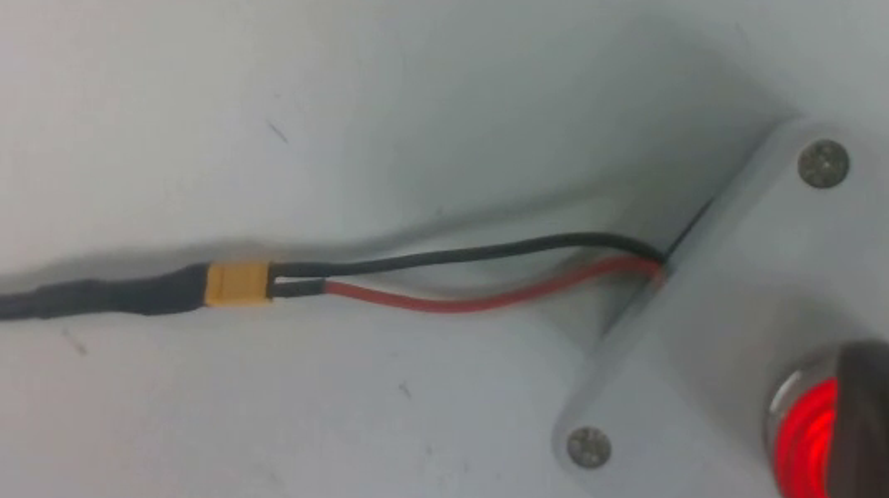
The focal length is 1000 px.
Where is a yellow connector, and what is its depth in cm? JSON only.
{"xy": [240, 288], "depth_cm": 24.8}
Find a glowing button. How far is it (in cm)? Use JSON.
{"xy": [801, 458], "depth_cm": 14.5}
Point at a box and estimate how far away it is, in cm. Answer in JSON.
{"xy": [700, 351], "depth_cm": 16.2}
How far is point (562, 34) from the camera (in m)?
0.231
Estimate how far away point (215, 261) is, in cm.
25.3
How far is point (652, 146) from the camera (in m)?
0.230
